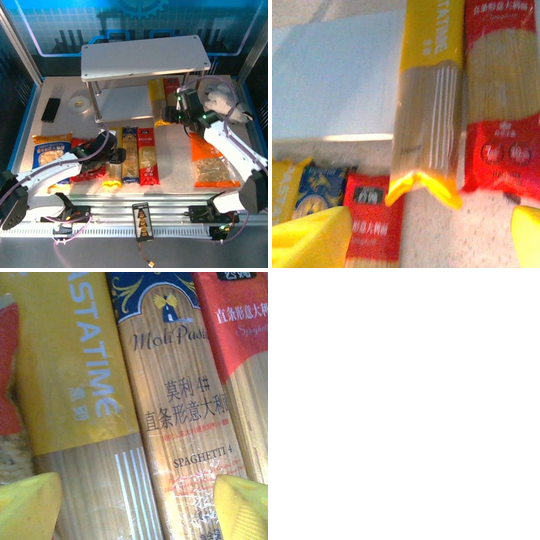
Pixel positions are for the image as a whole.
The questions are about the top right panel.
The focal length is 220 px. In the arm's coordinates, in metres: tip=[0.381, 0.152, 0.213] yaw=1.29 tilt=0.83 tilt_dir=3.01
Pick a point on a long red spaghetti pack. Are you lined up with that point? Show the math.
Long red spaghetti pack: at (505, 95)
Where the gripper would land if lowered vertically: (457, 218)
Offset right in the picture ~ 0.060 m
Offset up in the picture ~ 0.114 m
Picture right, in the arm's axes = (cos(yaw), sin(yaw)) = (cos(1.29), sin(1.29)) = (0.277, 0.961)
Picture up, in the arm's axes = (-sin(yaw), cos(yaw)) = (-0.961, 0.277)
Move = offset right * picture right + offset up * picture up = 0.060 * (0.277, 0.961) + 0.114 * (-0.961, 0.277) = (-0.093, 0.089) m
Target = tip + move = (0.381, 0.152) + (-0.093, 0.089) = (0.288, 0.241) m
Distance to move = sqrt((-0.093)**2 + 0.089**2) = 0.129 m
Lined up (within 0.02 m)? 0.129 >= 0.02, so no
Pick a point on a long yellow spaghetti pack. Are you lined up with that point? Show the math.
Long yellow spaghetti pack: at (429, 83)
Where the gripper would land if lowered vertically: (457, 218)
Offset right in the picture ~ -0.016 m
Offset up in the picture ~ 0.135 m
Picture right, in the arm's axes = (cos(yaw), sin(yaw)) = (cos(1.29), sin(1.29)) = (0.277, 0.961)
Picture up, in the arm's axes = (-sin(yaw), cos(yaw)) = (-0.961, 0.277)
Move = offset right * picture right + offset up * picture up = -0.016 * (0.277, 0.961) + 0.135 * (-0.961, 0.277) = (-0.134, 0.022) m
Target = tip + move = (0.381, 0.152) + (-0.134, 0.022) = (0.247, 0.174) m
Distance to move = sqrt((-0.134)**2 + 0.022**2) = 0.136 m
Lined up (within 0.02 m)? 0.136 >= 0.02, so no
